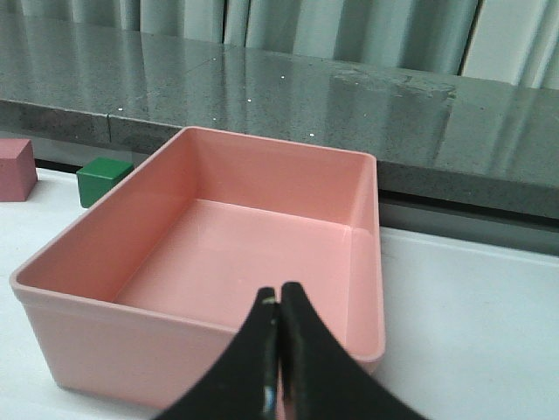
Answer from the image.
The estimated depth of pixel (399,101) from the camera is 0.813 m.
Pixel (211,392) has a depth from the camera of 0.068 m.
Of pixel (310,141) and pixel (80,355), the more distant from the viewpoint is pixel (310,141).
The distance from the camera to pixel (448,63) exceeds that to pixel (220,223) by 0.561 m.
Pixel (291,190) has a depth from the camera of 0.550 m.
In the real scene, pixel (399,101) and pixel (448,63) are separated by 0.379 m, point to point.
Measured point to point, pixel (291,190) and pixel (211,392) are 0.485 m apart.
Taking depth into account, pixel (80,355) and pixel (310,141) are 0.375 m apart.
